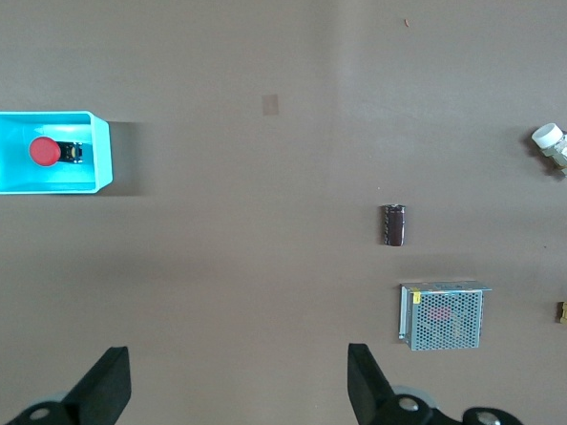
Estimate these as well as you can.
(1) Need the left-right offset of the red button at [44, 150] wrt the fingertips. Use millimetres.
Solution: Left 280 millimetres.
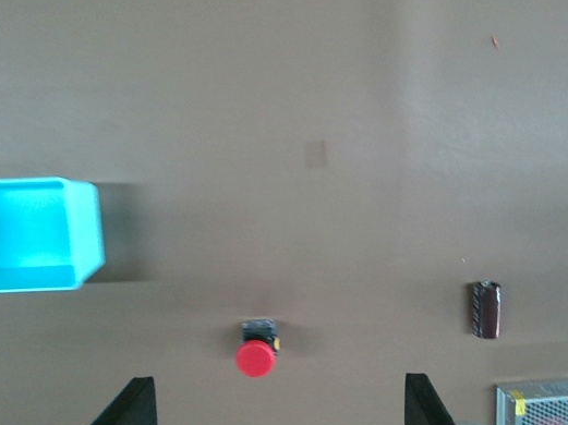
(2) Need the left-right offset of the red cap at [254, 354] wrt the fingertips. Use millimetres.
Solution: Left 45 millimetres.
